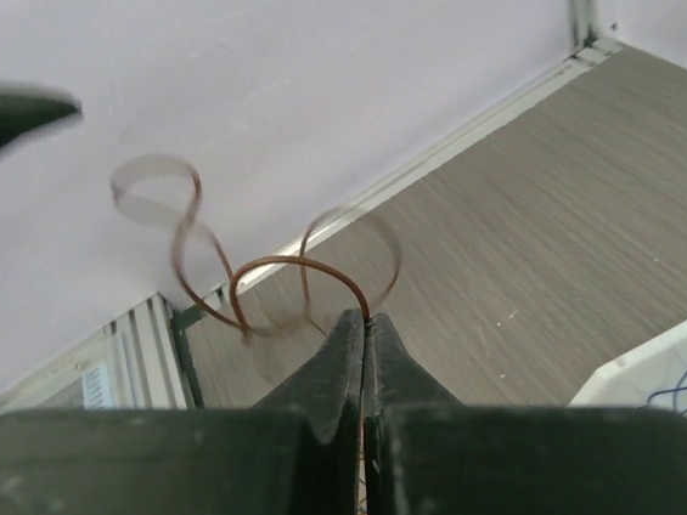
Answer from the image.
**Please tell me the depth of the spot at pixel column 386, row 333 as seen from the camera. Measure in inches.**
5 in

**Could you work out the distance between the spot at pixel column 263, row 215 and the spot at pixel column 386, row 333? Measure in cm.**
64 cm

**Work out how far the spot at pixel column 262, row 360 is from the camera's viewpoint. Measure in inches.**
24 in

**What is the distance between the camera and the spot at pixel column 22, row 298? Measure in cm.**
68 cm

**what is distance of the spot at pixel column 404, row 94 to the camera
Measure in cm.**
72 cm

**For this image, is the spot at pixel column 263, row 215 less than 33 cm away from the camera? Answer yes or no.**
no

